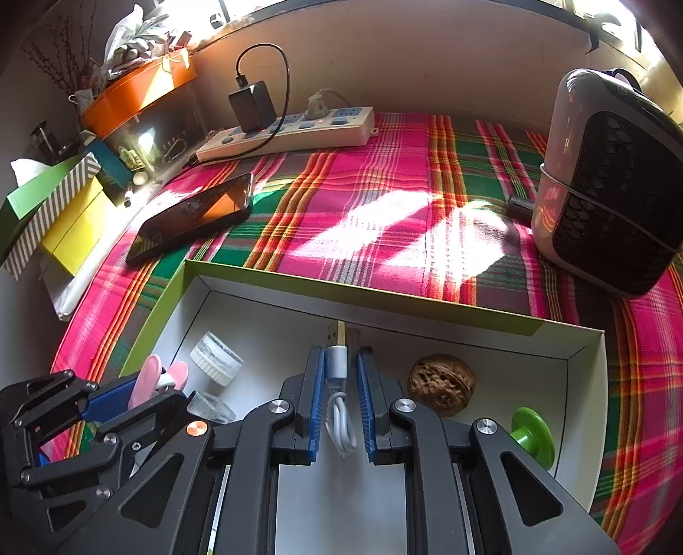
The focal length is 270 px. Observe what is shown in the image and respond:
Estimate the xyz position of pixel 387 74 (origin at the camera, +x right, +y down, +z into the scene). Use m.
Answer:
(0.069, -0.302, 0.308)

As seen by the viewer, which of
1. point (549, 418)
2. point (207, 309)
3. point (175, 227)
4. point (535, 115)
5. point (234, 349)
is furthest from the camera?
point (535, 115)

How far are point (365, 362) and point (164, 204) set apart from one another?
1.135ft

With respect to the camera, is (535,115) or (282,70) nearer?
(535,115)

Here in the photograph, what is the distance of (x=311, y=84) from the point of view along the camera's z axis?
356 millimetres

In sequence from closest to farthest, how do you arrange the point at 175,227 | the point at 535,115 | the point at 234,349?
the point at 234,349 → the point at 175,227 → the point at 535,115

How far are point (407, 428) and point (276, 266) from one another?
13.9 centimetres

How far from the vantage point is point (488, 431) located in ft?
0.202

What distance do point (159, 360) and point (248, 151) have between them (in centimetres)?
28.9

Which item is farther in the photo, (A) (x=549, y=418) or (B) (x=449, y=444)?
(A) (x=549, y=418)

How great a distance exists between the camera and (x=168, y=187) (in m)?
0.337

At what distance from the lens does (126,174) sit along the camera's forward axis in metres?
0.403

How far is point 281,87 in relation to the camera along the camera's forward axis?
0.371 metres

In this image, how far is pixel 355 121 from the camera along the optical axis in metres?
0.262

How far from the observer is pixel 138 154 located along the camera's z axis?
1.145 ft

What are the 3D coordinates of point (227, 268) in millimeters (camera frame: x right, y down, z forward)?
(-64, -5, 141)

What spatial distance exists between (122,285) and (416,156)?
335mm

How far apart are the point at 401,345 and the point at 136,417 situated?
0.137m

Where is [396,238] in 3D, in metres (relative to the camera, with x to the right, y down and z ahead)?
(0.037, -0.027, 0.178)

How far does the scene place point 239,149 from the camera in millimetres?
308

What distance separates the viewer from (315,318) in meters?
0.149

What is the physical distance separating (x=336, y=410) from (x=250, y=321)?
0.080m

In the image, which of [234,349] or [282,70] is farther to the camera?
[282,70]
